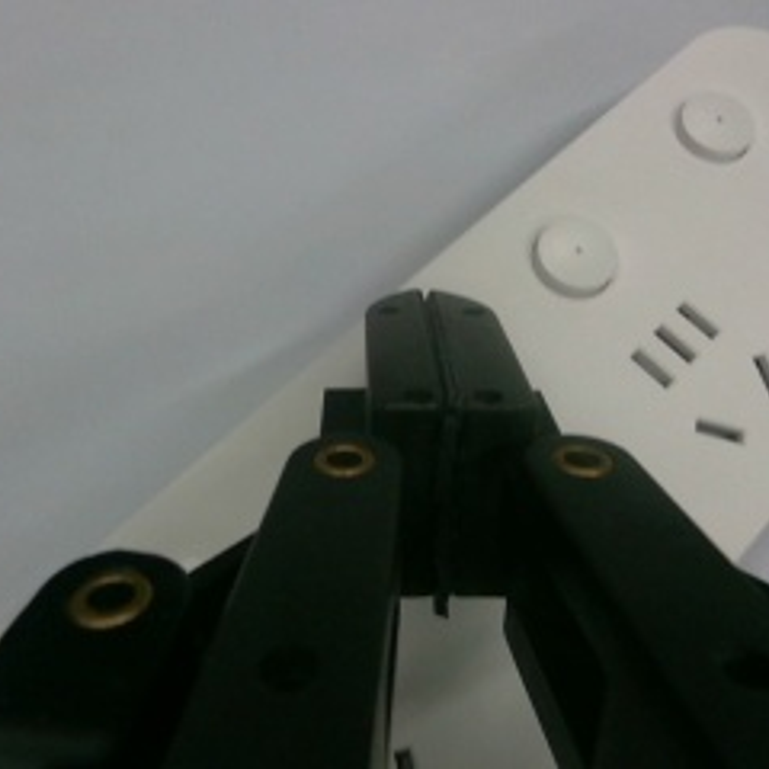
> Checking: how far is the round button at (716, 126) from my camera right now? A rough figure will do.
0.13 m.
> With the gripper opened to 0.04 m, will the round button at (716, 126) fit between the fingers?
Yep.
